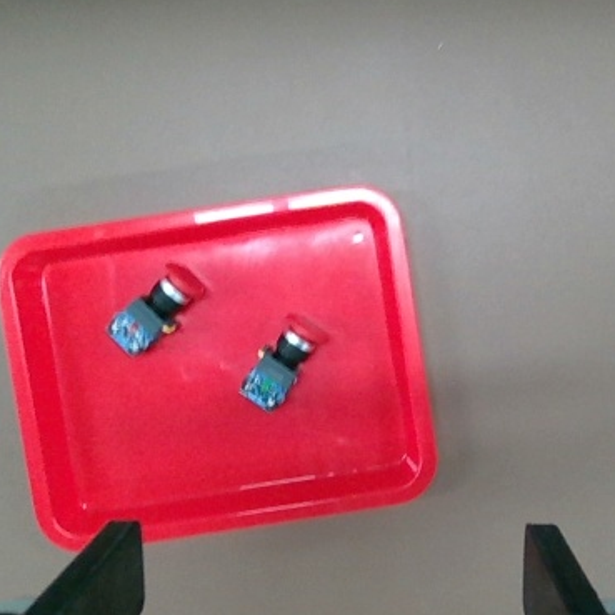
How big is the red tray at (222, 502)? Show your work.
True size: about 33.6 cm
Edge pixels: (16, 399), (420, 339)
Apparent size = sqrt((420 - 16)^2 + (399 - 339)^2) = 408 px
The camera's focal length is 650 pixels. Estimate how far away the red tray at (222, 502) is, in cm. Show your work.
Distance from the camera = focal length * true size / apparent size = 650 * 33.6 / 408 = 53.5 cm
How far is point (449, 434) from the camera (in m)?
0.561
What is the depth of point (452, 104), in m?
0.553
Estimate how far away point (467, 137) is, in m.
0.554
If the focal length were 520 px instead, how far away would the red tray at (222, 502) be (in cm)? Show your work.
Distance from the camera = focal length * true size / apparent size = 520 * 33.6 / 408 = 42.8 cm
